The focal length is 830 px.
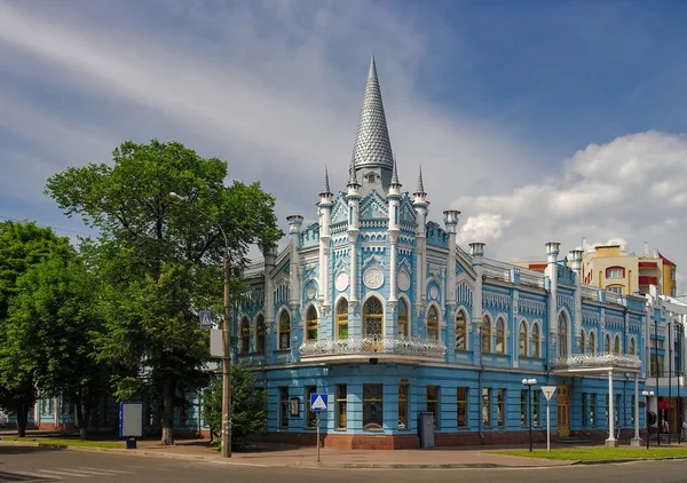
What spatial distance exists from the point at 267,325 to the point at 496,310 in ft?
41.7

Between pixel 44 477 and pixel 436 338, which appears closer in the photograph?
pixel 44 477

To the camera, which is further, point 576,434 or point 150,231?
point 576,434

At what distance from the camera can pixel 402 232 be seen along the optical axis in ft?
131

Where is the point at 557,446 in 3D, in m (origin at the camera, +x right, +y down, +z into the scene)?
(11.30, 10.87, 44.09)

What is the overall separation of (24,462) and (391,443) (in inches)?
629

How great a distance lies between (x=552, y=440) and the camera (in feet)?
158

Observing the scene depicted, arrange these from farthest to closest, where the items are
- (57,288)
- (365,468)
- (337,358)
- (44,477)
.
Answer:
1. (57,288)
2. (337,358)
3. (365,468)
4. (44,477)

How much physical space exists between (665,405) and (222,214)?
3168 centimetres

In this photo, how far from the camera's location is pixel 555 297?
5022 cm

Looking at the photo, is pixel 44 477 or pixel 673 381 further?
pixel 673 381

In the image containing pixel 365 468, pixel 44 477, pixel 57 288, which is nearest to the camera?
pixel 44 477

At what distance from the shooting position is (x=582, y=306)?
52.7 m

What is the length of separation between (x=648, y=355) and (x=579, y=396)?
1096cm

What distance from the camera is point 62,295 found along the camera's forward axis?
45.2m

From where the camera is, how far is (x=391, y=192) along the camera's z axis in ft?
129

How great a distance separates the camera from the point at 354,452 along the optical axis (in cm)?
3612

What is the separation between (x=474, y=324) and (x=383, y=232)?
28.3 feet

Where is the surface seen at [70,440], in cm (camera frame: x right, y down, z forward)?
(-1499, 1091, 4575)

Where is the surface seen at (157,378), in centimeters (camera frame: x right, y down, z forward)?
(-931, 685, 4172)

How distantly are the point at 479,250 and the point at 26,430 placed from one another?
3671 cm

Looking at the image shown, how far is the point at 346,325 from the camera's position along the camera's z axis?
3978 centimetres

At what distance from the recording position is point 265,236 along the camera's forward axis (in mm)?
42406
